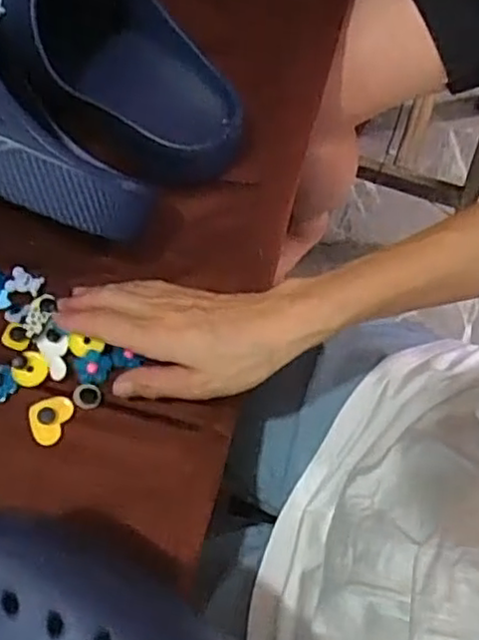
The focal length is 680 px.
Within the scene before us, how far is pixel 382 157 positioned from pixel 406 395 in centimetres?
87.9

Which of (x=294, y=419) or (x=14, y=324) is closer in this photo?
(x=14, y=324)

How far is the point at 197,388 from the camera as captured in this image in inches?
16.42

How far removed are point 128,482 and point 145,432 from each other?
3.5 centimetres

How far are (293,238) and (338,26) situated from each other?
459 mm

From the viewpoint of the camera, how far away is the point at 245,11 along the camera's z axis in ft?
2.021

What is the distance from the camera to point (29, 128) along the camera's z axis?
16.56 inches

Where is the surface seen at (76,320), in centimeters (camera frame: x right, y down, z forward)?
(-10.8, 0.0, 43.8)

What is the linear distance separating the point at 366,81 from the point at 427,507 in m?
0.443

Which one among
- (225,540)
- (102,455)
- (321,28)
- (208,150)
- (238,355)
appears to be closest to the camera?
(238,355)

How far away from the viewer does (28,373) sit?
0.458 metres

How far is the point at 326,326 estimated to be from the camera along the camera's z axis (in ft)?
1.330

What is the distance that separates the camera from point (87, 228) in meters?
0.432

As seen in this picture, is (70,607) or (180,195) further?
(180,195)

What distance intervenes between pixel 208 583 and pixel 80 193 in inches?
12.13

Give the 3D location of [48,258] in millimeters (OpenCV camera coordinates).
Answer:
(-146, -47, 506)

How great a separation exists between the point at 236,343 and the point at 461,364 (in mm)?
254

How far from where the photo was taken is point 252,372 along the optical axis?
41.0cm

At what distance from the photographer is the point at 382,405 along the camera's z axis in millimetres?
561

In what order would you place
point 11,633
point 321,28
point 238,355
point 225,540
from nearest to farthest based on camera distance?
point 11,633
point 238,355
point 225,540
point 321,28

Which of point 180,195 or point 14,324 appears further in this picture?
point 180,195

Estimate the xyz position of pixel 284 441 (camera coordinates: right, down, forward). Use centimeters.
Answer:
(3.6, 10.0, 56.4)

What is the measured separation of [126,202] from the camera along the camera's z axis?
43.2 cm
